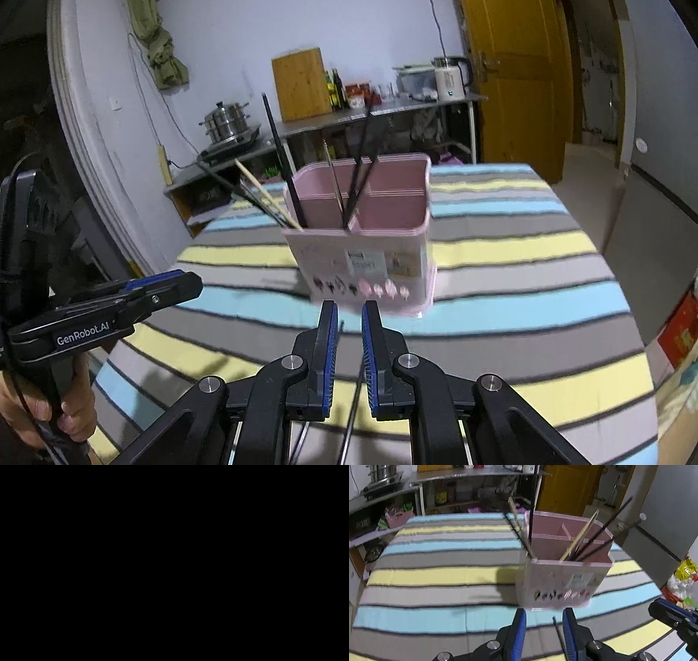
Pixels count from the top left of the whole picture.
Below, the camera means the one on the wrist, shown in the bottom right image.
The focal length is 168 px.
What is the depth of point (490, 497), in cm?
141.2
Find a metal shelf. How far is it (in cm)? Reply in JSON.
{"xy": [464, 476], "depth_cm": 92.5}
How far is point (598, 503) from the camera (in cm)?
341.7
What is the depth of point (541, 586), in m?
0.26
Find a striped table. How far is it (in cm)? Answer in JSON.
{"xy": [437, 573], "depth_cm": 29.1}
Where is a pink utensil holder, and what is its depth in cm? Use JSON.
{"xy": [562, 571], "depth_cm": 24.1}
